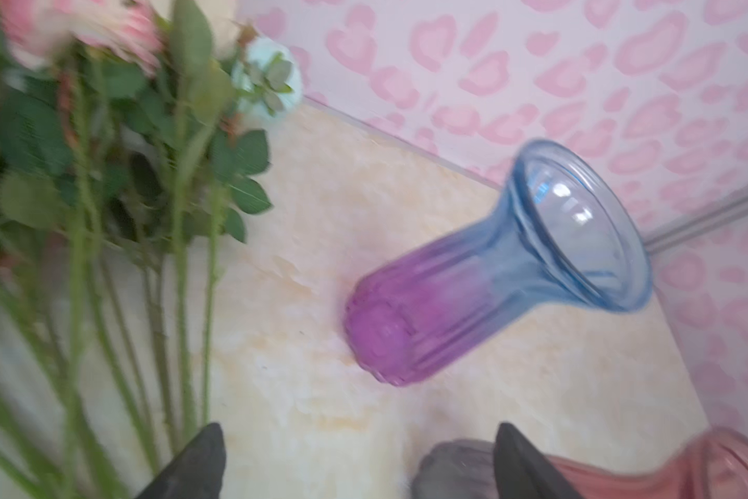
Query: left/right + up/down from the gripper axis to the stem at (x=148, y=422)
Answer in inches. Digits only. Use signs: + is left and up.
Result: 5.6, -4.8
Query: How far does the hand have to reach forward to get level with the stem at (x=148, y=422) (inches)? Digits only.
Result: 3.9
